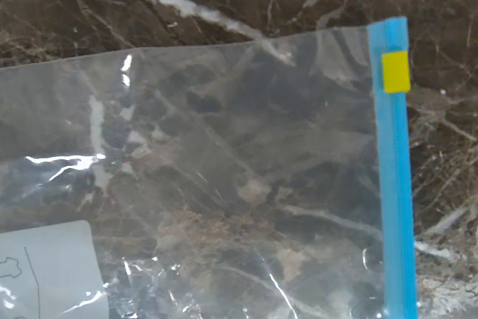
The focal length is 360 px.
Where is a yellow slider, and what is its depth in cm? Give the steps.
Position in the image: (395, 71)
Opposite edges: (394, 52), (397, 92)
Span in pixels = sqrt((397 - 394)^2 + (92 - 52)^2) = 40 px
True span: about 1.4 cm
Depth = focal length * true span / span in pixels = 360 * 1.4 / 40 = 12.6 cm
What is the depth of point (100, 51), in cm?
16.0
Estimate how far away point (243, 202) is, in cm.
16.4
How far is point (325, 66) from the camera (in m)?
0.161
